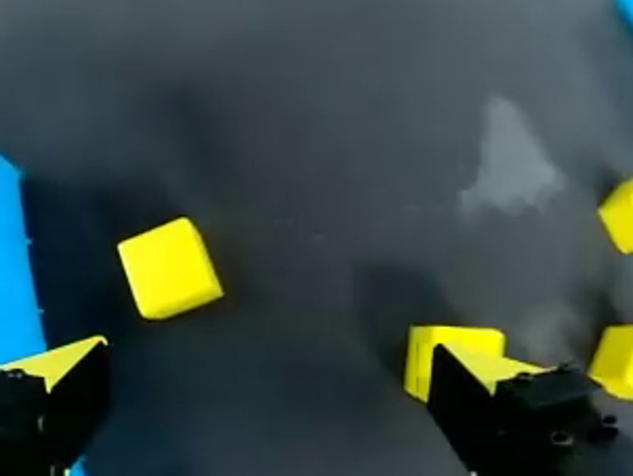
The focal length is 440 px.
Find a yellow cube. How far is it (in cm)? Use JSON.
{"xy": [171, 274], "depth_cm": 16.2}
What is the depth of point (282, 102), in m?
0.217
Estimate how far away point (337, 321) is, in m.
0.183
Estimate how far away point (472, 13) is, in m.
0.238
